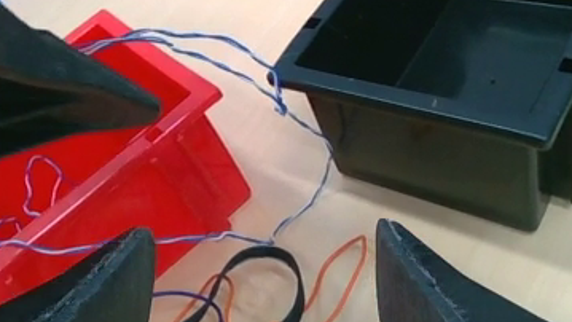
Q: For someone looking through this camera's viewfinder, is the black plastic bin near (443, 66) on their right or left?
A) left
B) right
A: B
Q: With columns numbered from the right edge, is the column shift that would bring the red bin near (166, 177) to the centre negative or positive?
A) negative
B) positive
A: A
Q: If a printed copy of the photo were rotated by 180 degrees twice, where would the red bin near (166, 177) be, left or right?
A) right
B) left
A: B
